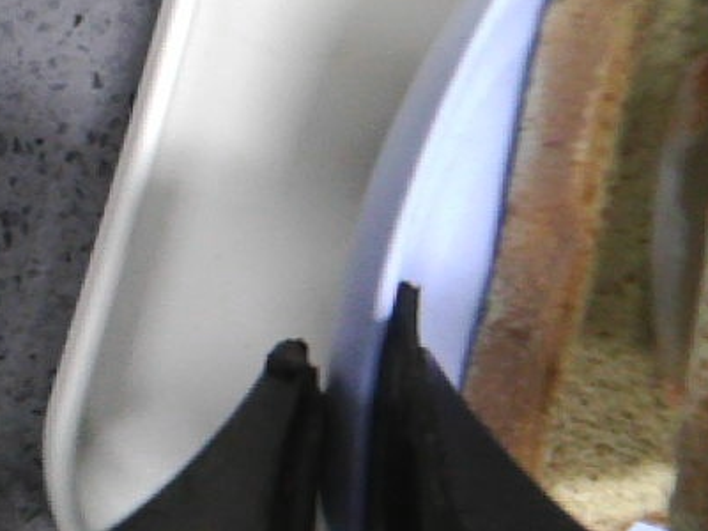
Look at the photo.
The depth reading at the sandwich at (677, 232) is 15 centimeters.
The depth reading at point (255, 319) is 17 centimeters.
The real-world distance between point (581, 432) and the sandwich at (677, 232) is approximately 4 centimeters.
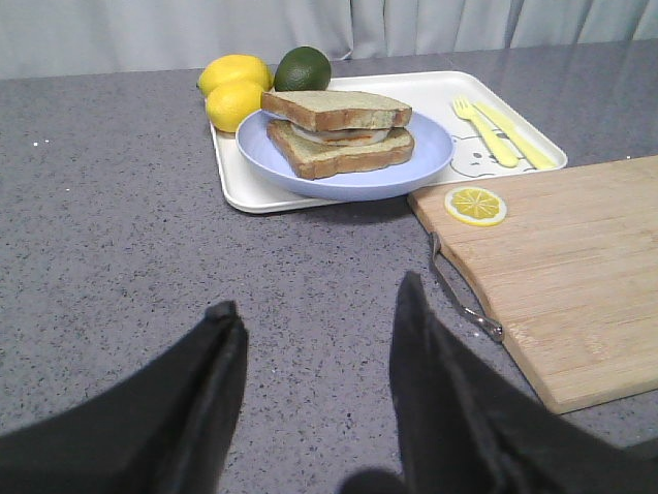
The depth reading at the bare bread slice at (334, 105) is 48 centimeters.
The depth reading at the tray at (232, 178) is 52 centimeters.
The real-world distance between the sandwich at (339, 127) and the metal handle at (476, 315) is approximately 21 centimeters.
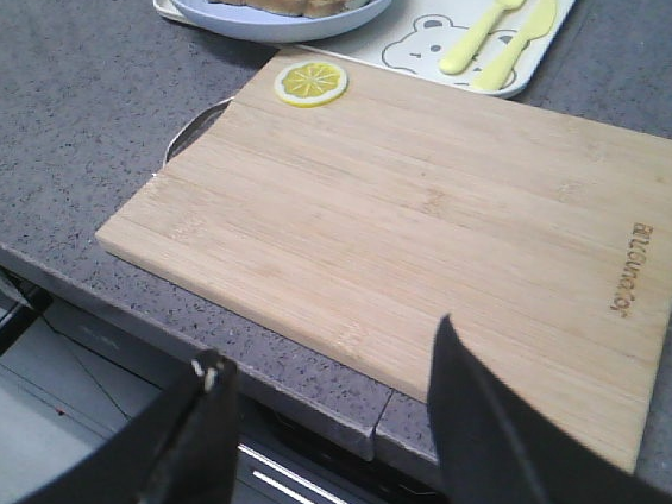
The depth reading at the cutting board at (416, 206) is 38 centimeters.
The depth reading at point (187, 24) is 57 centimeters.
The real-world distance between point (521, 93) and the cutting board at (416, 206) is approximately 16 centimeters.
